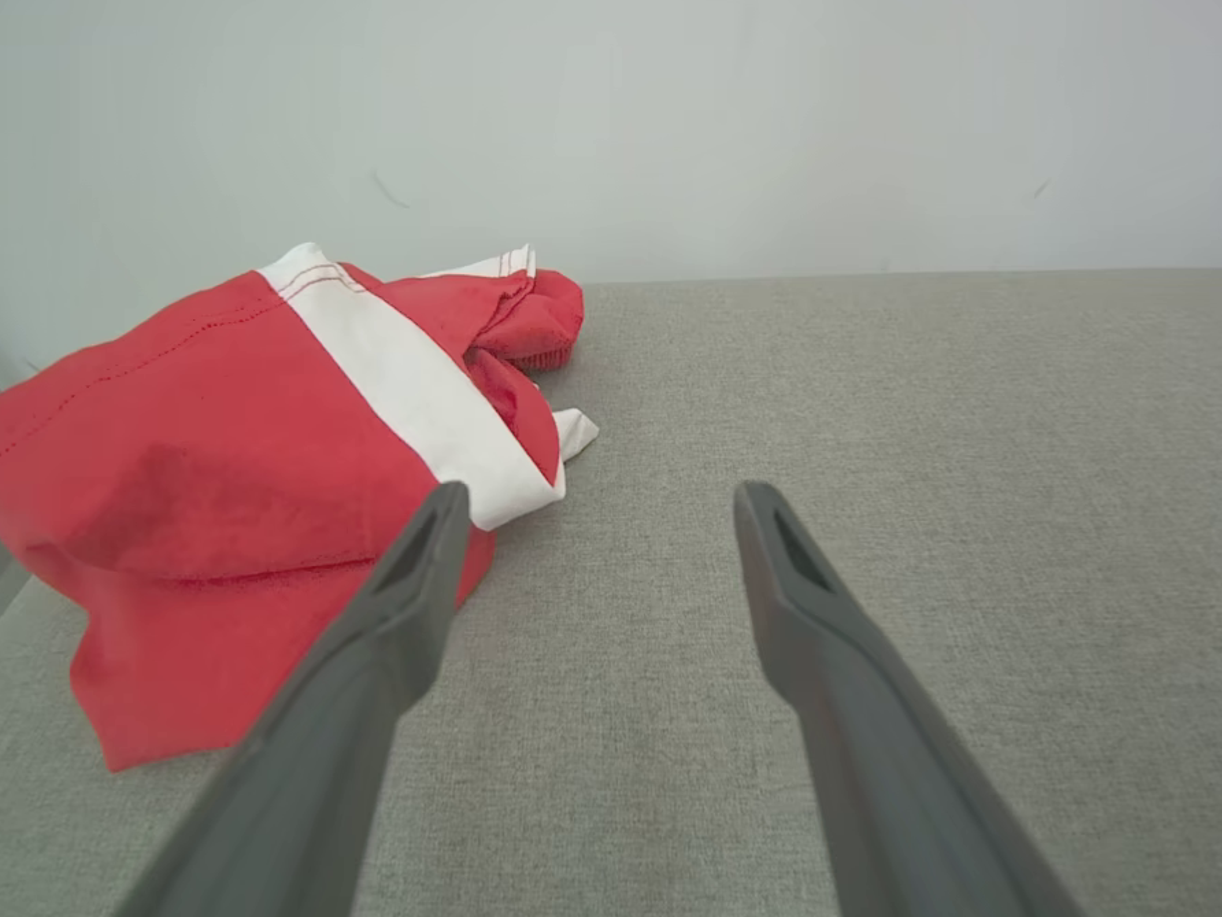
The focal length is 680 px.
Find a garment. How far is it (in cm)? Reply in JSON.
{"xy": [208, 462], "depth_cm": 19.1}
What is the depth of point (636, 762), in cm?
21.0
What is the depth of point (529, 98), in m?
0.531
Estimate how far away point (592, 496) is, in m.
0.288
